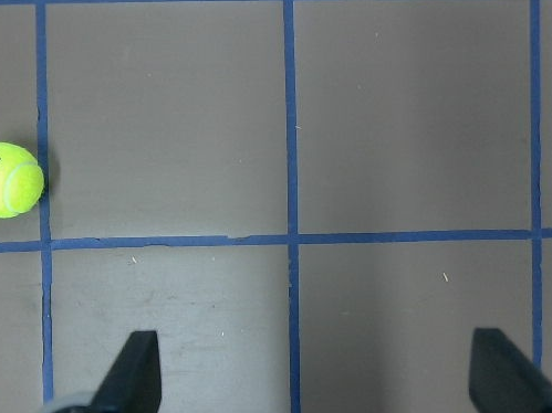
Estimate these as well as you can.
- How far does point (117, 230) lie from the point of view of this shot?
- 497mm
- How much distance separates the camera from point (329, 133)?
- 503mm
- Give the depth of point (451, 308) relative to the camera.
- 502mm
